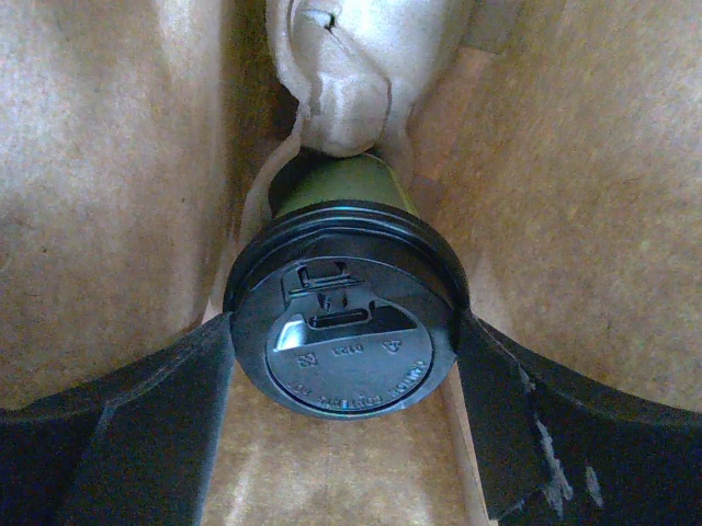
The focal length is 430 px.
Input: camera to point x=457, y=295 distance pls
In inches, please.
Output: 5.2 in
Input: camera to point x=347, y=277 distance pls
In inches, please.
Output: 4.8 in
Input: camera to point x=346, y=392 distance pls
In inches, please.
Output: 5.0 in
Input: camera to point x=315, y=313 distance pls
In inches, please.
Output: 5.0 in
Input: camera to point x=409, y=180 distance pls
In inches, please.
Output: 9.9 in
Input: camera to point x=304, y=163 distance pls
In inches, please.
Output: 8.8 in
